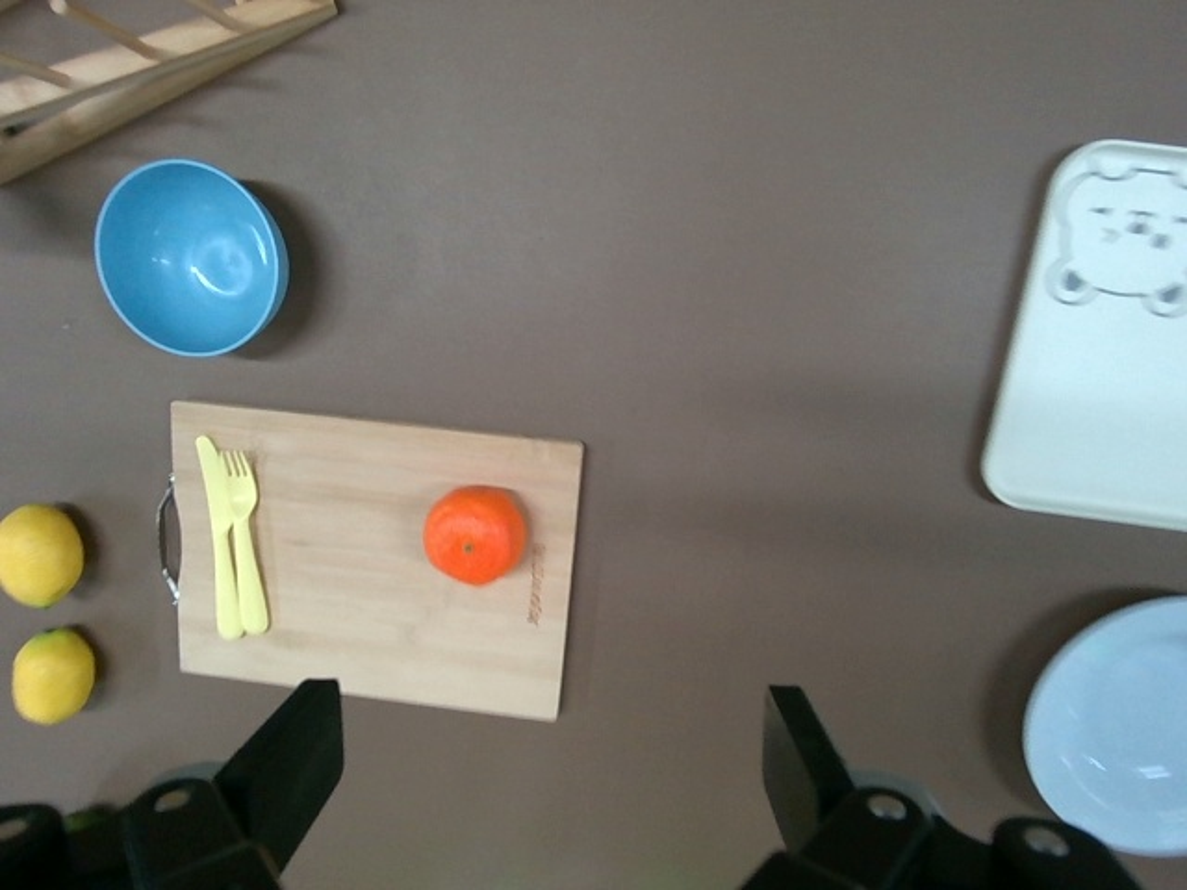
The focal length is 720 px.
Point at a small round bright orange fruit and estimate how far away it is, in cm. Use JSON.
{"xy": [475, 529], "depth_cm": 51.9}
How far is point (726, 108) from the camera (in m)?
0.514
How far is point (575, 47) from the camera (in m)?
0.511
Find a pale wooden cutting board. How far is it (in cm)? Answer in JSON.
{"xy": [364, 616], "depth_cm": 59.9}
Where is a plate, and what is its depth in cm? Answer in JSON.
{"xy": [1106, 712], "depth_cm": 57.5}
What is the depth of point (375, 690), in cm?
61.4
